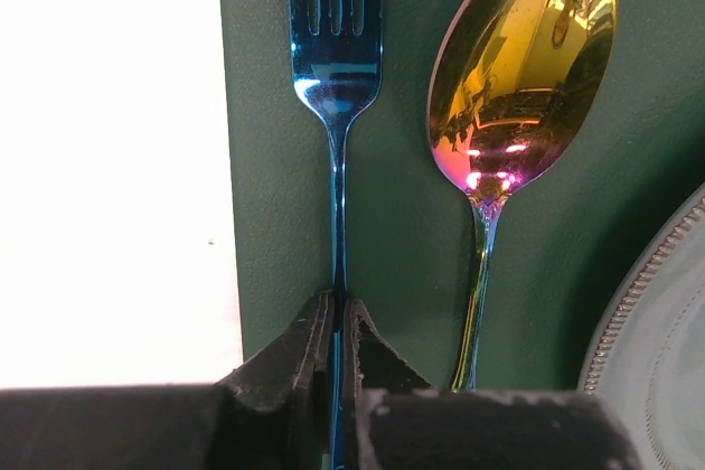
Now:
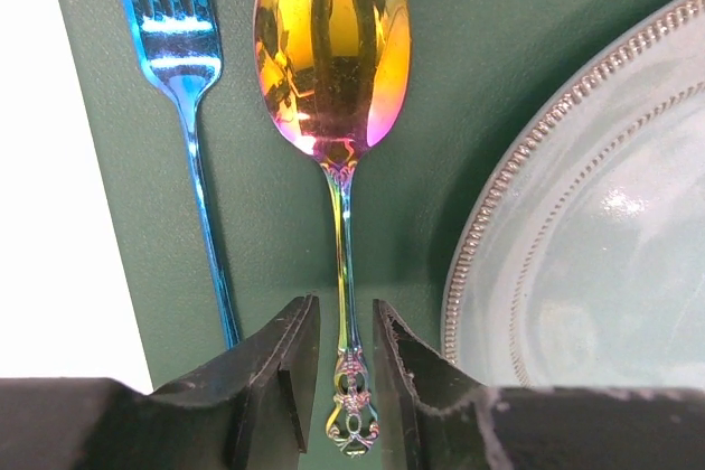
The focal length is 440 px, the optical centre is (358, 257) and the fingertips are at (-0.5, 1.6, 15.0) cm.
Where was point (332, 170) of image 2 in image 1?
[481, 205]
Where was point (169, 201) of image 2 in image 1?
[299, 220]
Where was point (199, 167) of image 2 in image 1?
[341, 189]
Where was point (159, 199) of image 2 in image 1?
[289, 218]
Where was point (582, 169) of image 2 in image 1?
out of view
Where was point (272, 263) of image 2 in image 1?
[396, 294]
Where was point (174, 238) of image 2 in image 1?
[298, 258]
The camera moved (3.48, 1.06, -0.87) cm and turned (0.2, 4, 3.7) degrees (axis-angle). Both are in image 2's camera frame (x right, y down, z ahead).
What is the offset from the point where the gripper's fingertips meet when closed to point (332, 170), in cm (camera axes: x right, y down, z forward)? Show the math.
Match in image 1: (481, 205)
Lens distortion: small
With the camera's turn undone = (481, 205) rotated by (-0.2, -4, -3.7) degrees = (445, 201)
Shift in x = 445 - 332 = 113 px
Pixels from centre = 445 - 358 = 87 px
Depth = (focal length * move right - pixels from centre * move ahead) / shift = (440 * 3.48 - 87 * (-0.87)) / 113 = (1531.2 - (-75.69)) / 113 = 1606.89 / 113 = 14.2 cm
Right of the camera = (x - centre x) * depth / focal length = (332 - 358) * 14.2 / 440 = -0.8 cm
Down from the camera = (y - centre y) * depth / focal length = (170 - 257) * 14.2 / 440 = -2.8 cm
From the fingertips = (right, down, depth) - fingertips = (-0.8, -2.8, 14.2) - (-0.5, 1.6, 15.0) = (-0.3, -4.4, -0.8) cm
Between the fingers? no
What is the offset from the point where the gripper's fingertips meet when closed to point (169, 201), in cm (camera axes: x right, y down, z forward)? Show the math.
Match in image 1: (299, 220)
Lens distortion: small
With the camera's turn undone = (299, 220) rotated by (-0.2, -4, -3.7) degrees = (265, 226)
Shift in x = 265 - 169 = 96 px
Pixels from centre = 265 - 358 = -93 px
Depth = (focal length * move right - pixels from centre * move ahead) / shift = (440 * 3.48 - (-93) * (-0.87)) / 96 = (1531.2 - 80.91) / 96 = 1450.29 / 96 = 15.1 cm
Right of the camera = (x - centre x) * depth / focal length = (169 - 358) * 15.1 / 440 = -6.5 cm
Down from the camera = (y - centre y) * depth / focal length = (201 - 257) * 15.1 / 440 = -1.9 cm
From the fingertips = (right, down, depth) - fingertips = (-6.5, -1.9, 15.1) - (-0.5, 1.6, 15.0) = (-6.0, -3.5, 0.1) cm
Between the fingers? no
